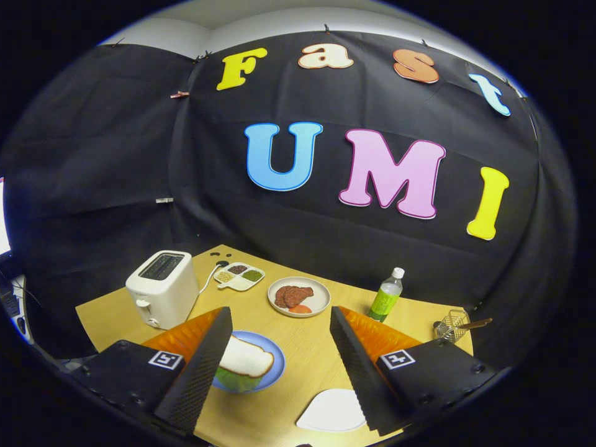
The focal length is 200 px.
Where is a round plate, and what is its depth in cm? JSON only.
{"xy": [316, 303], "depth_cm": 59.9}
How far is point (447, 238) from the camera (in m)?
0.56
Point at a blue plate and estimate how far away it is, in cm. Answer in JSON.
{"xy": [275, 366], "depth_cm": 34.8}
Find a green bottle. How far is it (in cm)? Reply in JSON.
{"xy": [386, 295], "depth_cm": 45.8}
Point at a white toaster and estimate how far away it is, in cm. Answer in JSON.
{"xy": [162, 289], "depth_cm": 37.2}
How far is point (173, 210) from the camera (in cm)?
100.7
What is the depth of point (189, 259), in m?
0.52
